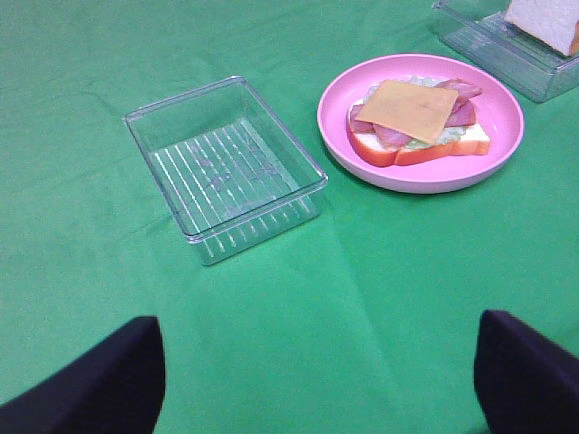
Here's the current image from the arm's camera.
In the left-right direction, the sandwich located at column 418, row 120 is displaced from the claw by 109 mm right.
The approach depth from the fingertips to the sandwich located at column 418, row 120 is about 405 mm.
